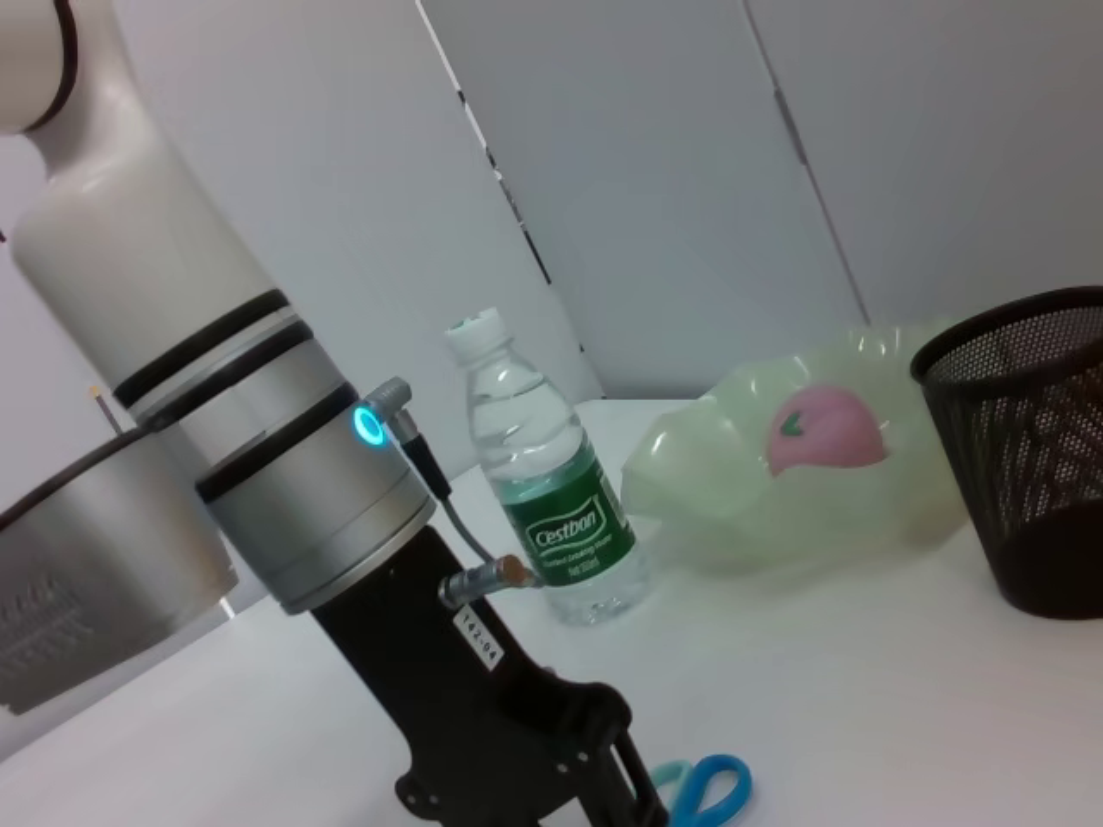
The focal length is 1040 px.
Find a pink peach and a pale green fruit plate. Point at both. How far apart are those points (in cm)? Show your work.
Pink peach: at (828, 428), depth ~ 57.7 cm
Pale green fruit plate: at (724, 491), depth ~ 63.1 cm
Gap in the image plane ~ 6.2 cm
Depth gap = 63.1 - 57.7 = 5.4 cm
Total distance = sqrt(gap in the image plane**2 + depth gap**2) = sqrt(6.2**2 + 5.4**2) = 8.2 cm
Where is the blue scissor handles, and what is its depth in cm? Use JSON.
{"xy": [707, 789], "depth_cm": 39.7}
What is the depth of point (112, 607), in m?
0.291
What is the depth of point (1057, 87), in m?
0.486
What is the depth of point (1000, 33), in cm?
49.5
